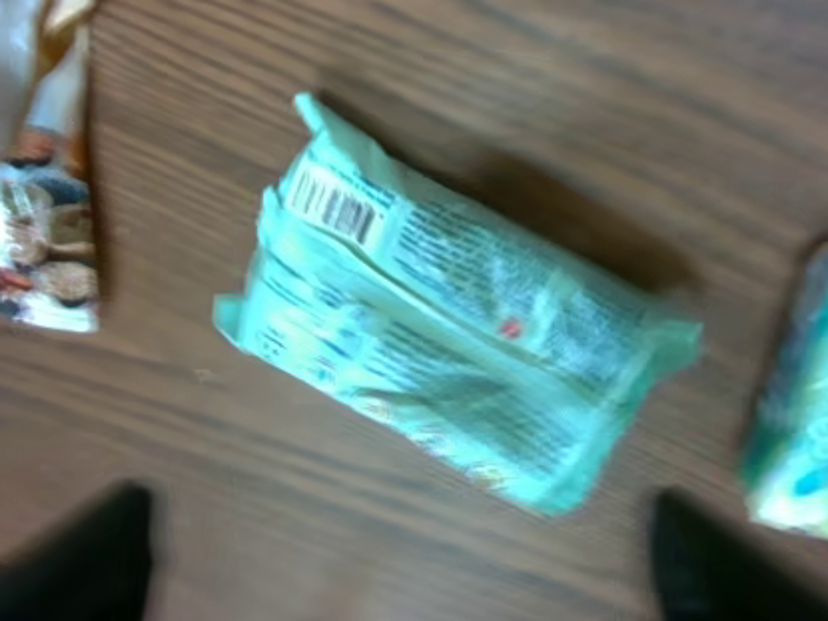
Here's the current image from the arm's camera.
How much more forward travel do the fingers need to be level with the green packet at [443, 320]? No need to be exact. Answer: 3 inches.
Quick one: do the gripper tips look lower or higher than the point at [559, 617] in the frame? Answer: Higher.
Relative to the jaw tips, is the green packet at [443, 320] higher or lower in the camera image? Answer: Higher.
